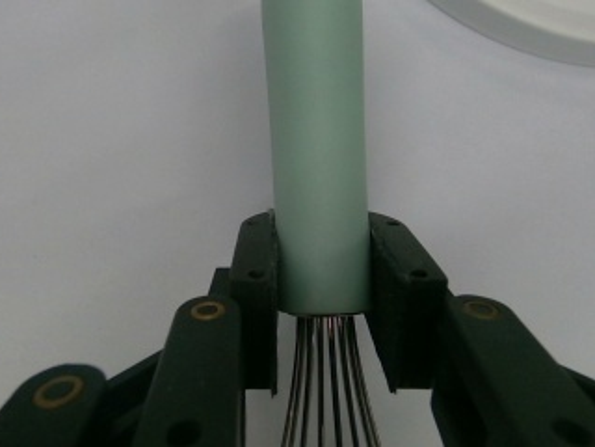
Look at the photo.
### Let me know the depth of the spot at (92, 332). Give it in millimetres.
125

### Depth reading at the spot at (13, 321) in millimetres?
124

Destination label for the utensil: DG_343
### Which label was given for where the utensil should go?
The utensil should go to the place labelled DG_343.

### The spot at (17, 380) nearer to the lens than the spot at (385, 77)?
yes

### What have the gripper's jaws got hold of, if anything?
The gripper is holding a whisk by its handle.

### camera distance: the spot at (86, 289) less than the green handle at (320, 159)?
no

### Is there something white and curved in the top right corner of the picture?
Yes, part of a white, curved object shows in the top right corner.

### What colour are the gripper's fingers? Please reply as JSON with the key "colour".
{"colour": "black"}

